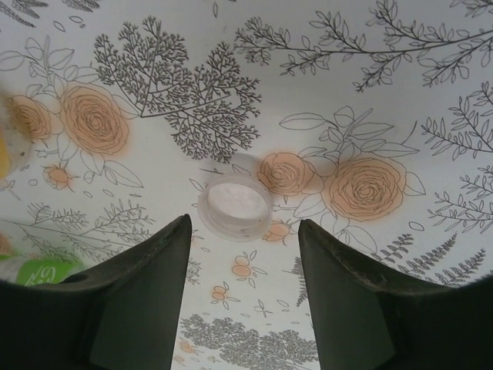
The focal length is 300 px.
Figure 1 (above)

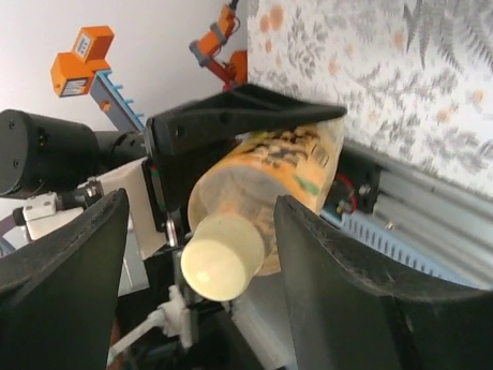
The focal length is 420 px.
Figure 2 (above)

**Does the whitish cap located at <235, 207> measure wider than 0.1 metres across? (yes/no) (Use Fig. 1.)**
no

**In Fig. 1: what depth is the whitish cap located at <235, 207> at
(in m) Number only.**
0.176

